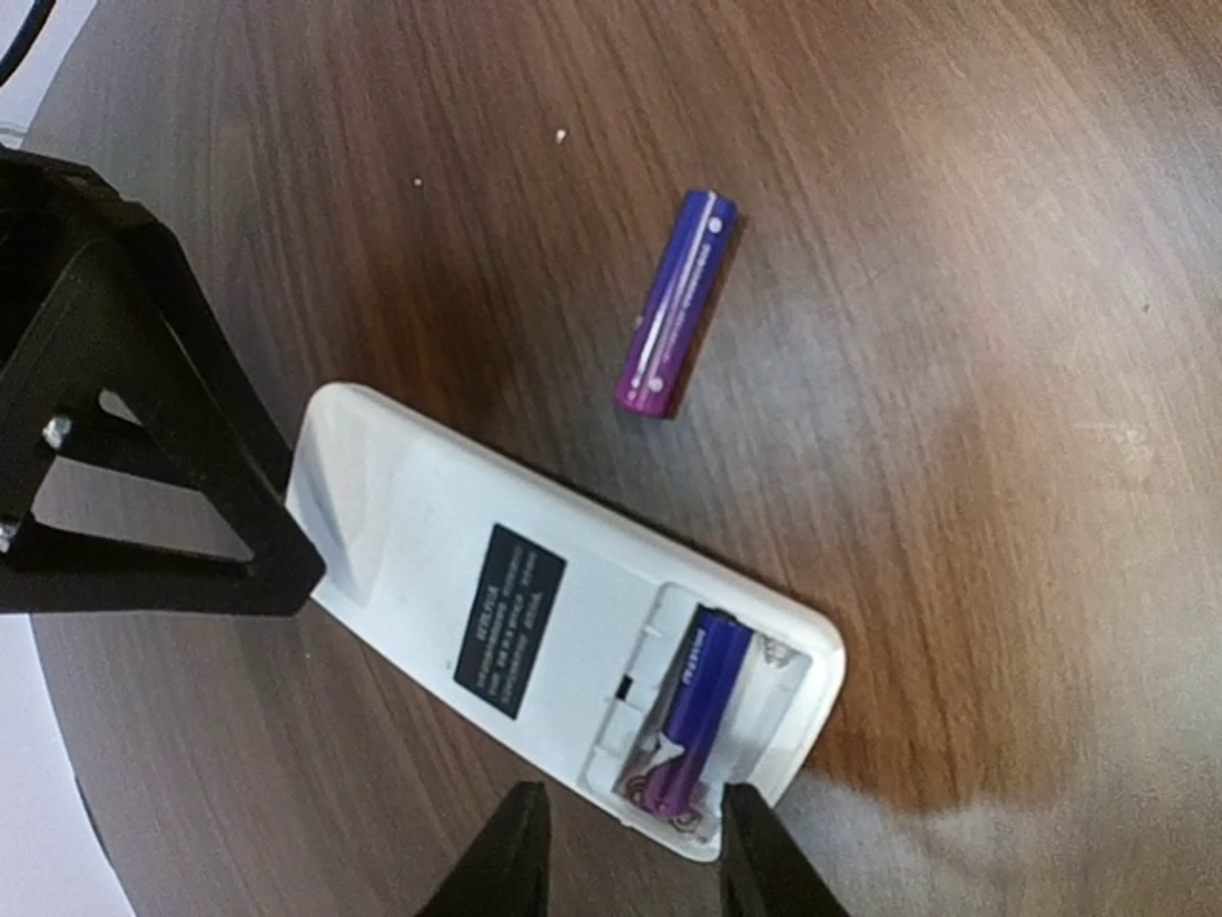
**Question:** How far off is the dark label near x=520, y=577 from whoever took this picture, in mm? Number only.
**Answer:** 117

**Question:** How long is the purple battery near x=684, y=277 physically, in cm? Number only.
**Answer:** 4.2

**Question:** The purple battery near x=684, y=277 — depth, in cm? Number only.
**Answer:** 11.1

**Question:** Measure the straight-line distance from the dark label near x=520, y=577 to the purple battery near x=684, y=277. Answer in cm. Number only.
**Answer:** 6.2

